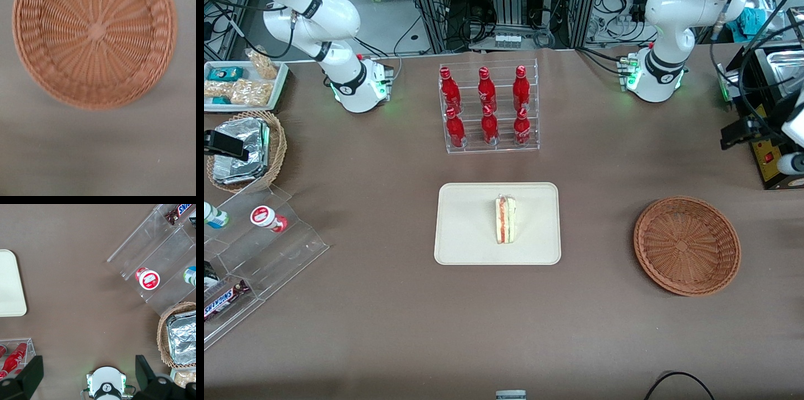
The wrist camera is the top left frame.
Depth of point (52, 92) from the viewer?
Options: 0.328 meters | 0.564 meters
0.564 meters
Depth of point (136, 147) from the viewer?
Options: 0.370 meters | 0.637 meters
0.637 meters
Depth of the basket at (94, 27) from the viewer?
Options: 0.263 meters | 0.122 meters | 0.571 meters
0.571 meters
